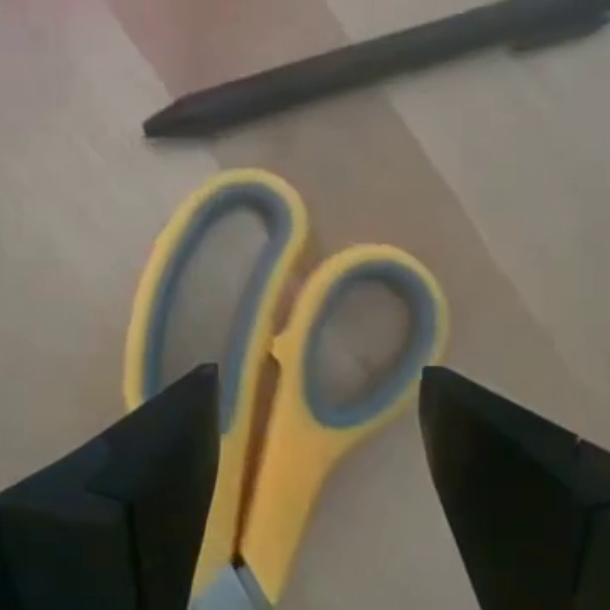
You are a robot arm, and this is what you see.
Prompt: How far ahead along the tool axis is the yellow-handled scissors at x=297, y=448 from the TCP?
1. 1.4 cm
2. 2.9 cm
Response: 1. 1.4 cm

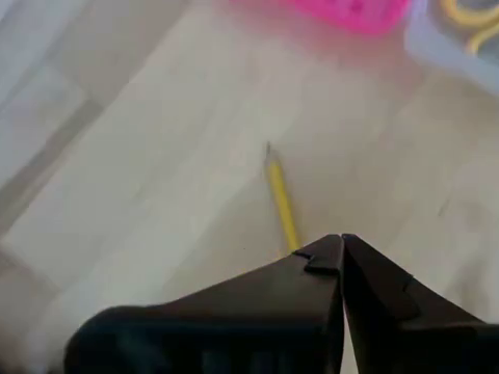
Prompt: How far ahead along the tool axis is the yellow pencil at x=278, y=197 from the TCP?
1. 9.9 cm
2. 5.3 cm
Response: 1. 9.9 cm

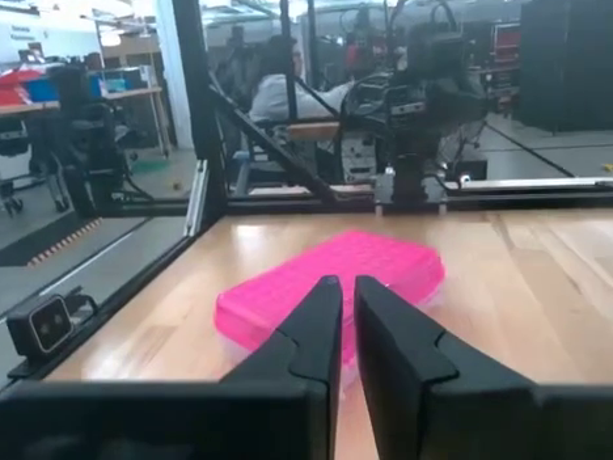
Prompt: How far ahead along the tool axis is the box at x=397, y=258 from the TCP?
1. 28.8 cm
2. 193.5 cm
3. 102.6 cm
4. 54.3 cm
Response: 1. 28.8 cm

